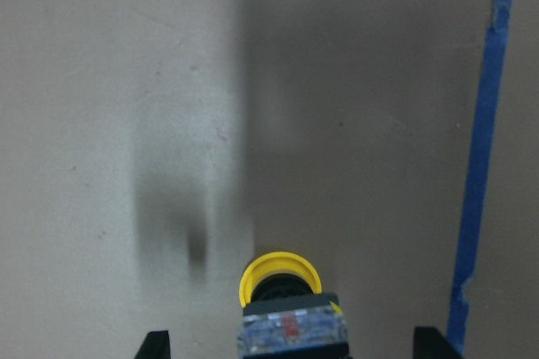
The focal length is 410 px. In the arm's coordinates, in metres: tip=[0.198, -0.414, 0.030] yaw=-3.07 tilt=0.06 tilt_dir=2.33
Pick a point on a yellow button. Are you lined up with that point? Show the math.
Yellow button: at (286, 317)
Where the gripper would land: (288, 338)
Gap right in the image ≈ -0.003 m
Gap up in the image ≈ 0.020 m
Image right, in the arm's axes = (cos(yaw), sin(yaw)) = (cos(-3.07), sin(-3.07)) = (-0.997, -0.072)
Image up, in the arm's axes = (-sin(yaw), cos(yaw)) = (0.072, -0.997)
Move = gap right · image right + gap up · image up = -0.003 · (-0.997, -0.072) + 0.020 · (0.072, -0.997) = (0.004, -0.020) m
Goal = tip + move = (0.198, -0.414) + (0.004, -0.020) = (0.202, -0.434) m
Length of the move = √(0.004² + (-0.020)²) = 0.02040 m
Lined up (within 0.02 m)? 0.02040 ≥ 0.02, so no
